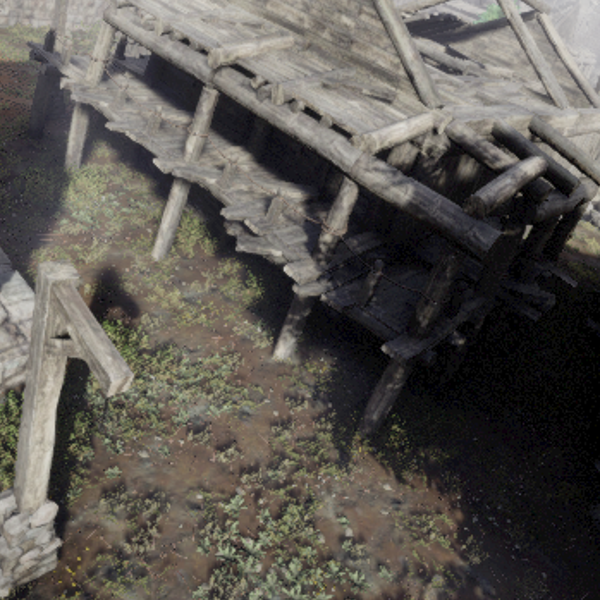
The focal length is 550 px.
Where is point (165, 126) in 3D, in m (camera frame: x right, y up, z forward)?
(-3.49, 4.59, 13.85)

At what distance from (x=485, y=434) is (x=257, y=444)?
5076 millimetres

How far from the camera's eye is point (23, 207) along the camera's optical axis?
47.4 ft

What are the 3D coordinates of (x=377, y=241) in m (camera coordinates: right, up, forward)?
(1.73, 1.38, 12.15)

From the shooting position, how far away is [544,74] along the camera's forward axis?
17.7 metres

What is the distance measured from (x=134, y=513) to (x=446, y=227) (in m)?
6.62

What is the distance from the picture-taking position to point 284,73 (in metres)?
11.4

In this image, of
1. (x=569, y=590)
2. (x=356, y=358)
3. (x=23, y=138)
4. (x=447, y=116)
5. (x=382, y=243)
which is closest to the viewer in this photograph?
(x=569, y=590)

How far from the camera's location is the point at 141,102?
1475cm

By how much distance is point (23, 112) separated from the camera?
18741 millimetres

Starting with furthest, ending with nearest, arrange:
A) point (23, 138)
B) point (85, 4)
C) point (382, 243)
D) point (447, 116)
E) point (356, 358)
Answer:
point (85, 4) → point (23, 138) → point (356, 358) → point (382, 243) → point (447, 116)

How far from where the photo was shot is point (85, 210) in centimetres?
1498

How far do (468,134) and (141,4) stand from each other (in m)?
8.78

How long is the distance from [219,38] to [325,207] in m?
4.68

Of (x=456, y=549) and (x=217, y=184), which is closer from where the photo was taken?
(x=456, y=549)

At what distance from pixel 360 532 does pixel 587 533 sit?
448 centimetres

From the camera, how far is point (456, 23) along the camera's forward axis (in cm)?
2246

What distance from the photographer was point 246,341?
1252cm

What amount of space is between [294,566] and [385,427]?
3.02 m

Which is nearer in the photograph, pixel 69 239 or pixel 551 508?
pixel 551 508

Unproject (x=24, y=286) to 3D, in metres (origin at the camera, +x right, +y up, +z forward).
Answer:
(-5.42, 0.35, 10.93)

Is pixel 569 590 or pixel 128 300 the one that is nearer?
pixel 569 590

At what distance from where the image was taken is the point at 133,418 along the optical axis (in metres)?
10.2
